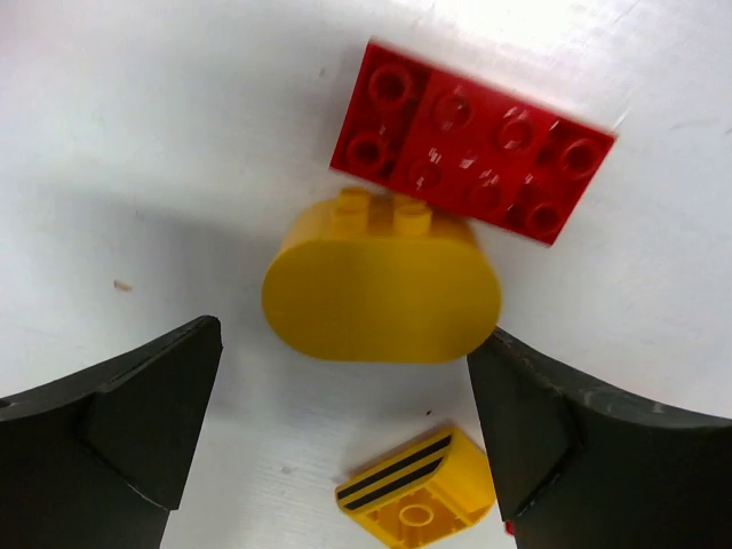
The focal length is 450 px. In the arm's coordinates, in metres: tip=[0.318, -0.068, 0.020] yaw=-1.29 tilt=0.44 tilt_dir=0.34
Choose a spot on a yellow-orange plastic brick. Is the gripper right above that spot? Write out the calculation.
Yellow-orange plastic brick: pixel (384, 279)
Spot straight below the gripper: (341, 329)
Error right in the image ~ 0.014 m
Error up in the image ~ 0.030 m
Image right, in the arm's axes = (cos(yaw), sin(yaw)) = (cos(-1.29), sin(-1.29)) = (0.277, -0.961)
Image up, in the arm's axes = (-sin(yaw), cos(yaw)) = (0.961, 0.277)
Move = error right * image right + error up * image up = 0.014 * (0.277, -0.961) + 0.030 * (0.961, 0.277) = (0.033, -0.005) m
Goal = tip + move = (0.318, -0.068) + (0.033, -0.005) = (0.351, -0.073) m
Distance to move = sqrt(0.033**2 + (-0.005)**2) = 0.033 m
Lined up (within 0.02 m)? 0.033 >= 0.02, so no
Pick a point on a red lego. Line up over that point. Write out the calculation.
Red lego: pixel (430, 134)
Spot straight below the gripper: (341, 329)
Error right in the image ~ 0.024 m
Error up in the image ~ 0.065 m
Image right, in the arm's axes = (cos(yaw), sin(yaw)) = (cos(-1.29), sin(-1.29)) = (0.277, -0.961)
Image up, in the arm's axes = (-sin(yaw), cos(yaw)) = (0.961, 0.277)
Move = error right * image right + error up * image up = 0.024 * (0.277, -0.961) + 0.065 * (0.961, 0.277) = (0.069, -0.005) m
Goal = tip + move = (0.318, -0.068) + (0.069, -0.005) = (0.387, -0.073) m
Distance to move = sqrt(0.069**2 + (-0.005)**2) = 0.069 m
Already lined up (within 0.02 m)? 0.069 >= 0.02, so no
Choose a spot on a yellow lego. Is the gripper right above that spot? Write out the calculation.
Yellow lego: pixel (432, 491)
Spot straight below the gripper: (341, 329)
Error right in the image ~ 0.034 m
Error up in the image ~ -0.063 m
Image right, in the arm's axes = (cos(yaw), sin(yaw)) = (cos(-1.29), sin(-1.29)) = (0.277, -0.961)
Image up, in the arm's axes = (-sin(yaw), cos(yaw)) = (0.961, 0.277)
Move = error right * image right + error up * image up = 0.034 * (0.277, -0.961) + (-0.063) * (0.961, 0.277) = (-0.051, -0.050) m
Goal = tip + move = (0.318, -0.068) + (-0.051, -0.050) = (0.267, -0.118) m
Distance to move = sqrt((-0.051)**2 + (-0.050)**2) = 0.071 m
Lined up (within 0.02 m)? 0.071 >= 0.02, so no
